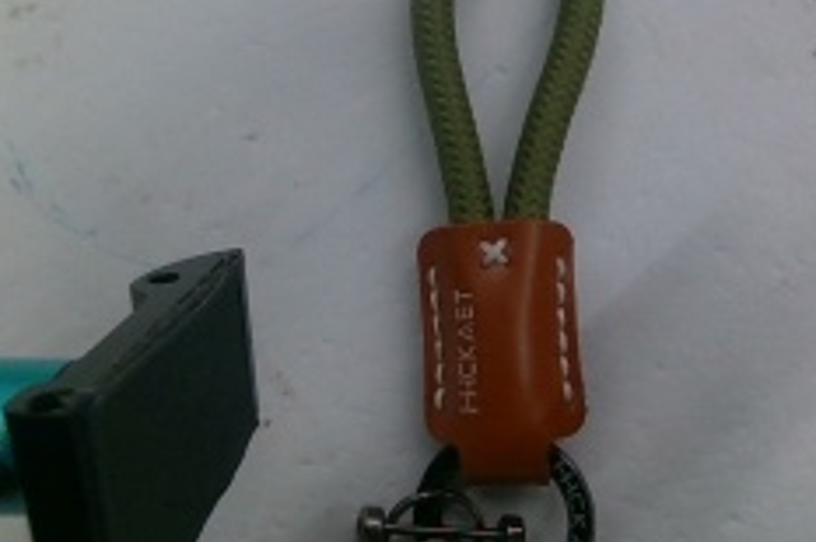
1. What width must the gripper clear to close on the tag @ <506, 382>? Answer in a sentence.
That'd be about 23 mm.
2. how long the tag @ <506, 382> in real life
Tell me briefly.
Around 38 mm, longest side.
3. Depth estimate for the tag @ <506, 382>, please. Answer in a sentence.
The camera is 111 mm from the tag @ <506, 382>.
